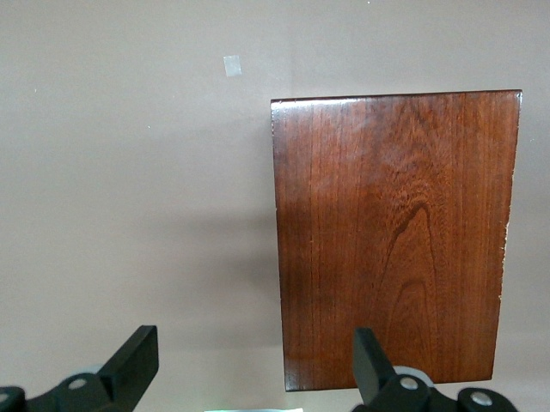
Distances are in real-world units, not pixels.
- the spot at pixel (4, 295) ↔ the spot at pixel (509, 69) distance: 37.1 inches
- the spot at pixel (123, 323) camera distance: 24.0 inches
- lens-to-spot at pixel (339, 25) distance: 20.0 inches
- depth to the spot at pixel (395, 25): 20.1 inches
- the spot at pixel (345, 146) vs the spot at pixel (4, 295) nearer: the spot at pixel (345, 146)
